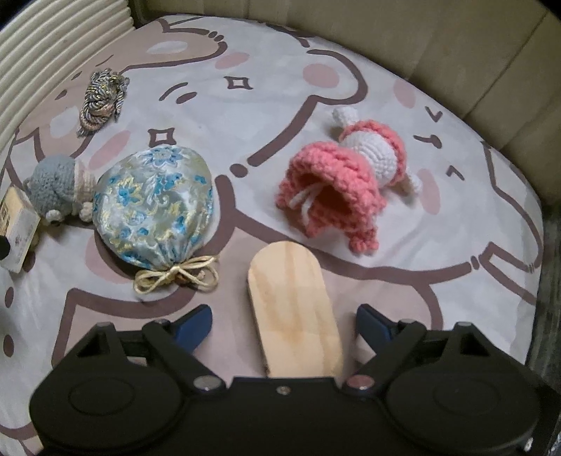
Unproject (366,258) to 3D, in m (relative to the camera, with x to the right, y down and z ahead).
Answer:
(0.055, 0.009, 0.174)

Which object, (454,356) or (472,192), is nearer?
(454,356)

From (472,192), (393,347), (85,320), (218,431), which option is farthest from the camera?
(472,192)

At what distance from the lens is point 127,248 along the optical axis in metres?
0.14

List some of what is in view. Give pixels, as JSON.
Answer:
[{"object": "wooden paddle", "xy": [295, 309]}]

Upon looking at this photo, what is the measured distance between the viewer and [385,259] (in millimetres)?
175

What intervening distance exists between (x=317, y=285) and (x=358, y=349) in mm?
52

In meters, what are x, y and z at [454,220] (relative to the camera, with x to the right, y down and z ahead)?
(0.140, -0.021, 0.184)

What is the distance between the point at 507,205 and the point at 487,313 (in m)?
0.12

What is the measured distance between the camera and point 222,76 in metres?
0.23

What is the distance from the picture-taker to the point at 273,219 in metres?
0.18

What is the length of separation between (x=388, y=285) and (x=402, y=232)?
41mm

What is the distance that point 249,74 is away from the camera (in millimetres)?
234

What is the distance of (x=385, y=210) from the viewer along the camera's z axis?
183mm

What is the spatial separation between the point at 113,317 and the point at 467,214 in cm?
28.7

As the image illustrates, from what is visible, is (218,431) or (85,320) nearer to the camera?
(218,431)

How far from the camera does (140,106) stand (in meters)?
0.21

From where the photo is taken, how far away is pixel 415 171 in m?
0.19
